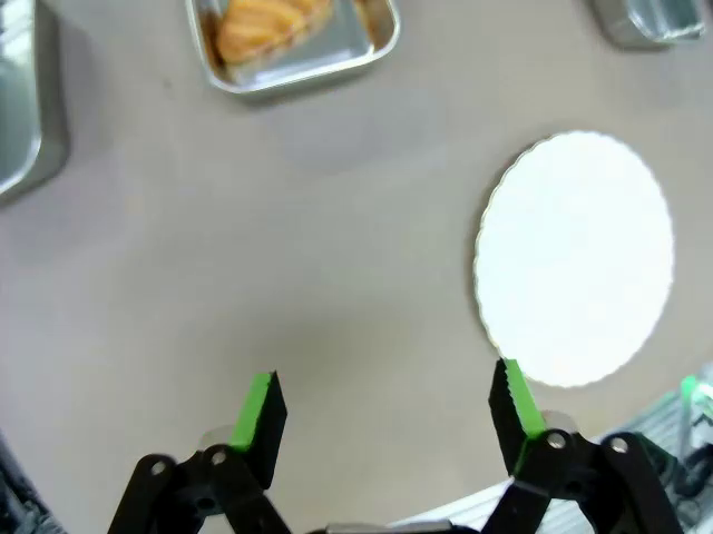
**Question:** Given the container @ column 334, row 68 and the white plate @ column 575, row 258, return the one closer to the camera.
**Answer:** container

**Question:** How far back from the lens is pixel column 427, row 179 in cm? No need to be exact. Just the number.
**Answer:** 30

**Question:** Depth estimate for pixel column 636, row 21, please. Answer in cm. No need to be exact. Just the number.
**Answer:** 24

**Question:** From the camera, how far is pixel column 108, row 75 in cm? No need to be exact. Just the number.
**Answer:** 25

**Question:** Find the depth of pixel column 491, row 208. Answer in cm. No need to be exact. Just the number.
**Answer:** 29

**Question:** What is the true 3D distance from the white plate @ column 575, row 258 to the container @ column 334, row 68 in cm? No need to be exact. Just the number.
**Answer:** 24

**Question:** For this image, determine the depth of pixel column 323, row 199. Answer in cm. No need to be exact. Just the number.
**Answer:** 29

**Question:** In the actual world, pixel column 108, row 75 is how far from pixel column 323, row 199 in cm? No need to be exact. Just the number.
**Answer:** 21

